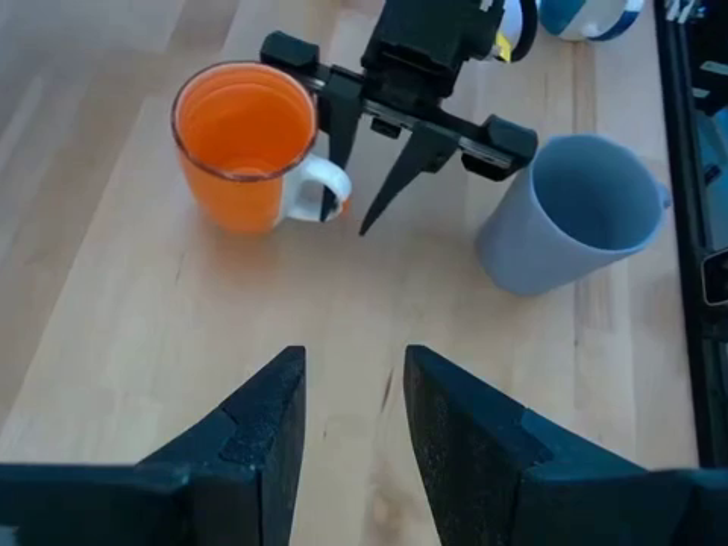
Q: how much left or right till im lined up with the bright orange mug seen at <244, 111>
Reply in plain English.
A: For the bright orange mug: 53 millimeters to the left.
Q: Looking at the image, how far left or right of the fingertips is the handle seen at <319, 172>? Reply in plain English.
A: About 4 millimeters to the left.
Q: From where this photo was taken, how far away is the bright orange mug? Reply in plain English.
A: 323 millimeters.
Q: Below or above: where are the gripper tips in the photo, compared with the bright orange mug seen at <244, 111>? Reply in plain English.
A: The gripper tips appear below the bright orange mug seen at <244, 111> in the photo.
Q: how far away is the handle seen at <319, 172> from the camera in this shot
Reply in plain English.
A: The handle seen at <319, 172> sits about 309 millimeters away.
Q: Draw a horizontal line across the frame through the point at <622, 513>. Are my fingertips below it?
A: No.
